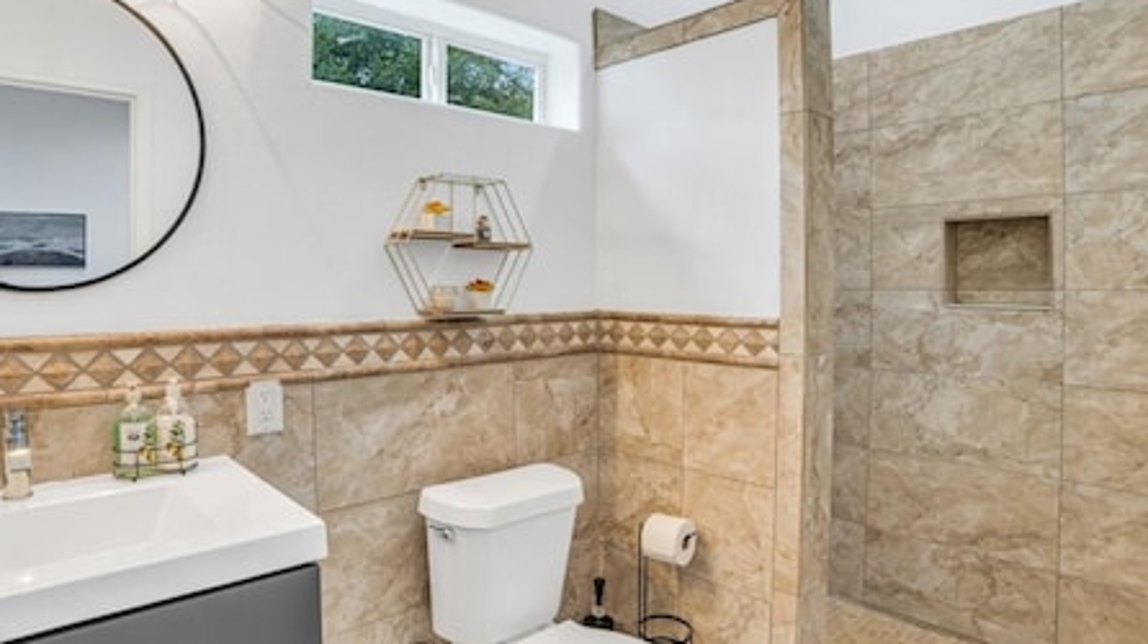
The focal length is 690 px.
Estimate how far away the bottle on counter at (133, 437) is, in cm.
135.9
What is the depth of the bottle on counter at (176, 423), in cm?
139.8
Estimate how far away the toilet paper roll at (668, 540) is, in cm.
199.8
